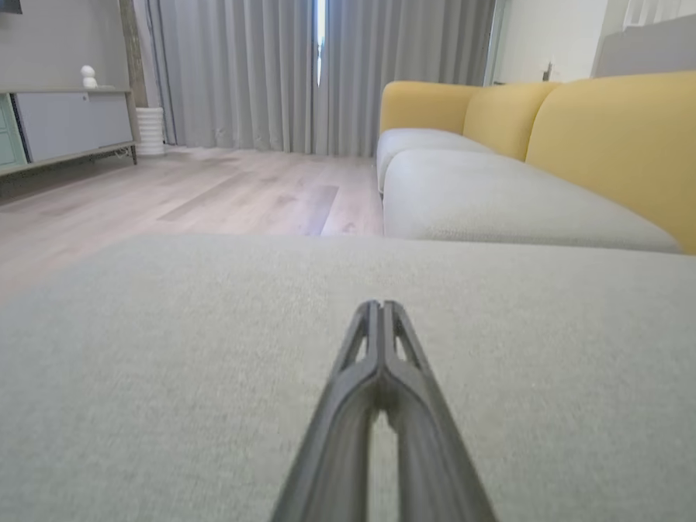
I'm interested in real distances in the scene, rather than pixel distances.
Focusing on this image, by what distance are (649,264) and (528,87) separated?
1.618 m

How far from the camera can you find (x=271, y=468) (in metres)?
0.187

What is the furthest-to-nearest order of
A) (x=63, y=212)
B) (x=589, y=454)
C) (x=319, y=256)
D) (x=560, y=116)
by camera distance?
(x=63, y=212), (x=560, y=116), (x=319, y=256), (x=589, y=454)

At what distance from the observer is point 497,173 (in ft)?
3.474

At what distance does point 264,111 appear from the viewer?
3653mm

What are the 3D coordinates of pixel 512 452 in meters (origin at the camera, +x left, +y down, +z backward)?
(-0.089, 0.104, -0.192)

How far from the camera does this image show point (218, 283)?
35.9cm

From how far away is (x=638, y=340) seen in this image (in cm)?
27.4

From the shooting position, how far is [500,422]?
0.685ft

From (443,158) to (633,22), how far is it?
1136 millimetres

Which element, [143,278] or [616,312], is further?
[143,278]

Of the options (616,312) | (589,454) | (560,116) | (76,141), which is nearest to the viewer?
(589,454)

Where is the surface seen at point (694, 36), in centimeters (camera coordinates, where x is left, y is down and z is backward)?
(-108.3, -71.3, -109.1)

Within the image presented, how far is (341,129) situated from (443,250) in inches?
135.36

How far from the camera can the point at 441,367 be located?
0.248 meters

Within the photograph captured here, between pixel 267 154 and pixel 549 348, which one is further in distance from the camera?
pixel 267 154

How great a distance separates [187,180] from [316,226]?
1.151 metres

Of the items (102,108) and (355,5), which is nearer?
(102,108)

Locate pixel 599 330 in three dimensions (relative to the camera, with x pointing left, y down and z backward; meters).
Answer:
(-0.202, 0.056, -0.285)

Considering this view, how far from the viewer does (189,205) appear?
194.1 centimetres

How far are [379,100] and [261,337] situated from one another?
11.837 ft

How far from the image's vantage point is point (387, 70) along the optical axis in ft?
11.285

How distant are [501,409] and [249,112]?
388.1 cm
